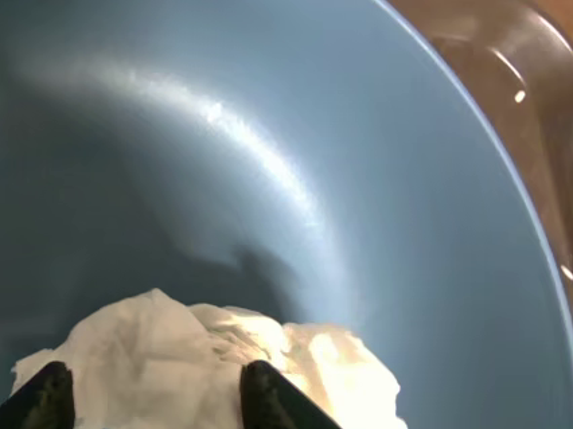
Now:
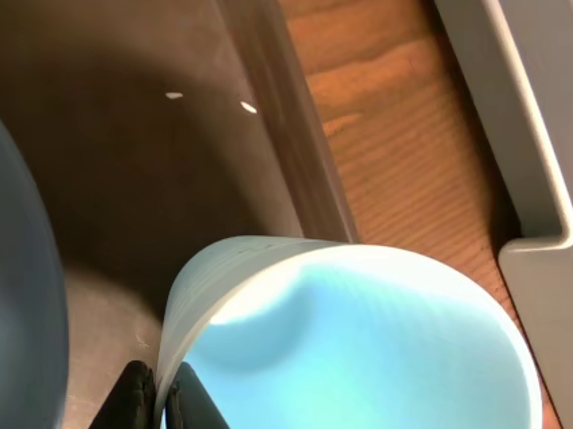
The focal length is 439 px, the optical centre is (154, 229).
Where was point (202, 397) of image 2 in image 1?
on the gripper
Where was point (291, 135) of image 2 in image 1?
out of view
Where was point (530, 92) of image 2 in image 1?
out of view
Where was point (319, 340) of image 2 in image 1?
out of view
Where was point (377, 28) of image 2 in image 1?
out of view
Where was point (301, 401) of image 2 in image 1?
out of view
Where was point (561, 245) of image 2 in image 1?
out of view
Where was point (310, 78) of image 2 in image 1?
out of view
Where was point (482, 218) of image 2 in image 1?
out of view
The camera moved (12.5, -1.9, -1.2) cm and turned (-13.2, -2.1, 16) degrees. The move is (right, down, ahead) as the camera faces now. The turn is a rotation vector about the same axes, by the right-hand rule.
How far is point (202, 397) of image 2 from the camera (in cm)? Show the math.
Same point in image 1: it moves with the camera, so can't triangulate
Estimated depth ≈ 7.5 cm
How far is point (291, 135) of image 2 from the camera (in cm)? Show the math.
Same point in image 1: out of view, so can't triangulate
Estimated depth ≈ 17.4 cm
